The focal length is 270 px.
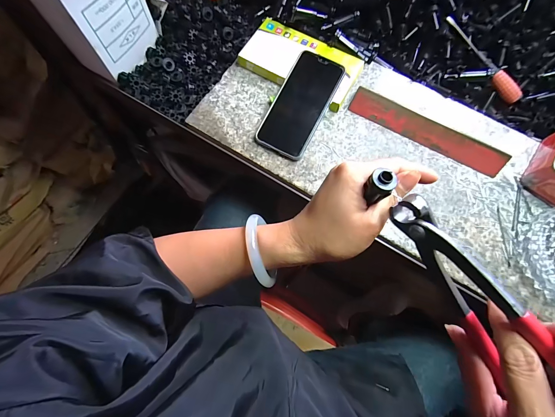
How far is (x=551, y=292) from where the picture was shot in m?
0.336

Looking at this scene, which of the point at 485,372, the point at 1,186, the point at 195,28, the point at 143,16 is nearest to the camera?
the point at 485,372

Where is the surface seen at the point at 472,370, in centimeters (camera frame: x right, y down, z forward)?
(13.7, 11.4, 19.2)

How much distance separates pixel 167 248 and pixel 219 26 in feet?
1.332

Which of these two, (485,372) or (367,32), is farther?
(367,32)

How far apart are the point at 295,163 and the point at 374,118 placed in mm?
143

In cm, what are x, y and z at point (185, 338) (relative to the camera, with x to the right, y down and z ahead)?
(-8.5, 12.0, 25.2)

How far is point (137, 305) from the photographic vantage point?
8.36 inches

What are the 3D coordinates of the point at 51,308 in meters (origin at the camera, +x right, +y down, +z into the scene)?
(-0.159, 0.070, 0.192)

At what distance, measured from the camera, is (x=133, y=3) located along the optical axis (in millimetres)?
399

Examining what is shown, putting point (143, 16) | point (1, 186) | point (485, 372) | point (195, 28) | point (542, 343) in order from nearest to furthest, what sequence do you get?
point (542, 343), point (485, 372), point (143, 16), point (195, 28), point (1, 186)

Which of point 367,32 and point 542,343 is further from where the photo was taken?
point 367,32

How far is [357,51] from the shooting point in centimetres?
43.1

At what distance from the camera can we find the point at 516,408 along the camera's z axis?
0.149 meters

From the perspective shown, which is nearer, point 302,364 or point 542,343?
point 542,343

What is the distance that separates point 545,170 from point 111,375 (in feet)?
1.715

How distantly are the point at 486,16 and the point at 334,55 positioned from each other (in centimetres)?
25.7

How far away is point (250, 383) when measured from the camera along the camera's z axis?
0.242 metres

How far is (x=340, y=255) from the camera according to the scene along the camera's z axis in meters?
0.216

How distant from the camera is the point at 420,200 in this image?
18.5cm

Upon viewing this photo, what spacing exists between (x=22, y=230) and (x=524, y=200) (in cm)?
149.1

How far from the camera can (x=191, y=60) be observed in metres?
0.457

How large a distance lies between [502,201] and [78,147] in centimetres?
129.2
